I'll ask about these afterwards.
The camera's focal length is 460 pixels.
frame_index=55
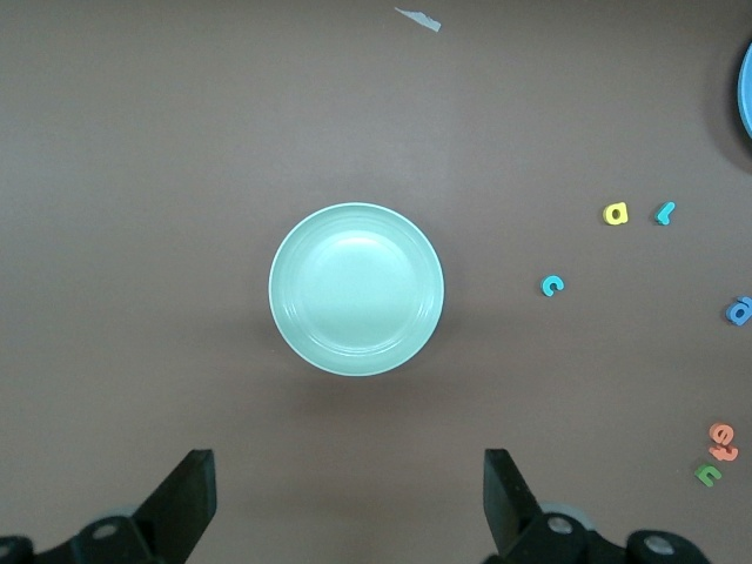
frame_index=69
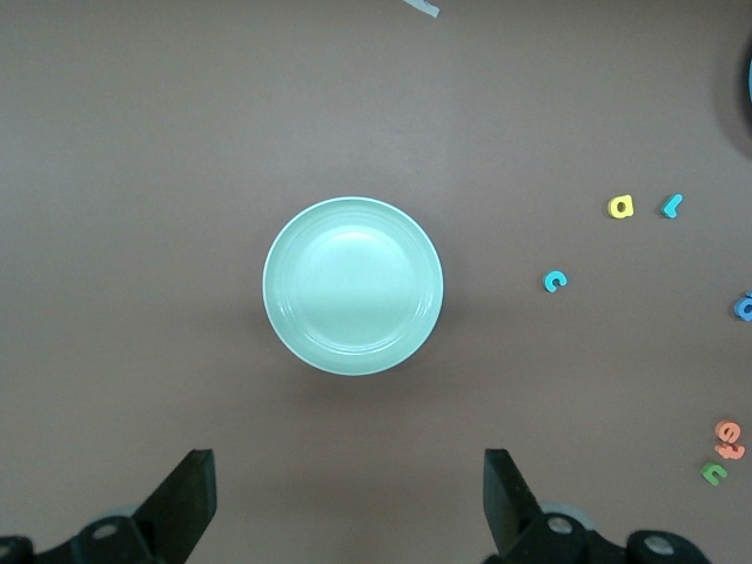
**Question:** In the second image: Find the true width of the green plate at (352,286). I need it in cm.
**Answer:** 19.8 cm

